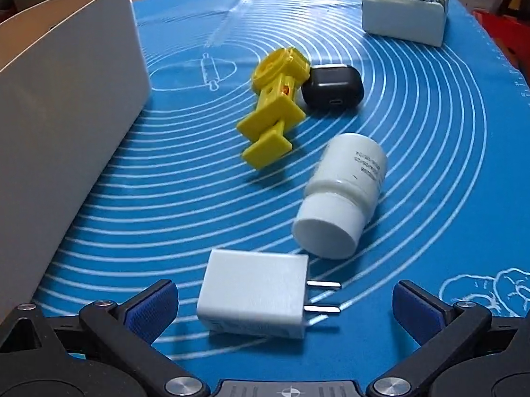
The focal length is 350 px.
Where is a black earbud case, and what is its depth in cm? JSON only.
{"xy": [333, 85], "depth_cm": 24.5}
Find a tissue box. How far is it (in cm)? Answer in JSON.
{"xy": [406, 10], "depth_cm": 31.3}
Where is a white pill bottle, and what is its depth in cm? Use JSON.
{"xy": [343, 196], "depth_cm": 16.4}
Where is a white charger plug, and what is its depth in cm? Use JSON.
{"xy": [254, 298], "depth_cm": 14.0}
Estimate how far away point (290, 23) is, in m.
0.387
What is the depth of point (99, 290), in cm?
17.2
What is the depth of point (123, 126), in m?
0.247
